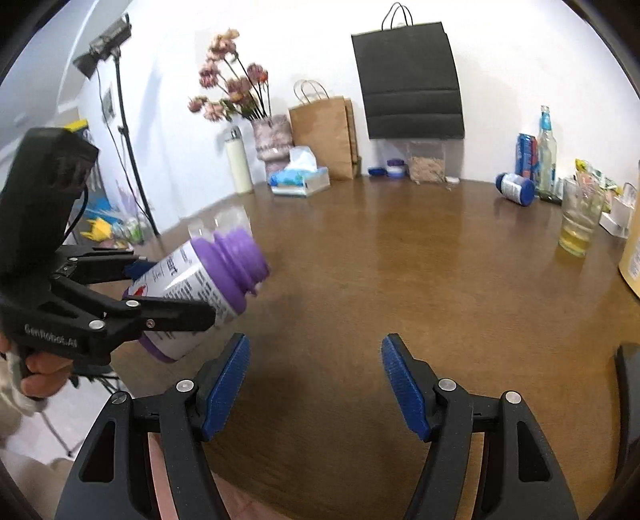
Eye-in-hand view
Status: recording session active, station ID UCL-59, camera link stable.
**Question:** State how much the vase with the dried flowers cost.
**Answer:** Can't tell from a photo.

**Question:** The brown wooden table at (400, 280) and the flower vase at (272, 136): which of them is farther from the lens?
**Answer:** The flower vase.

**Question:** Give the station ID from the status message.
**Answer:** UCL-59

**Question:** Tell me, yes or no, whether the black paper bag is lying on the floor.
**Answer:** No, the black paper bag is up against the wall.

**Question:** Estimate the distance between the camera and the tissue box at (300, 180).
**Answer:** 573 millimetres.

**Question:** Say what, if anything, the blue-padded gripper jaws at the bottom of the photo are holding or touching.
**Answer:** Those jaws are open and not holding anything.

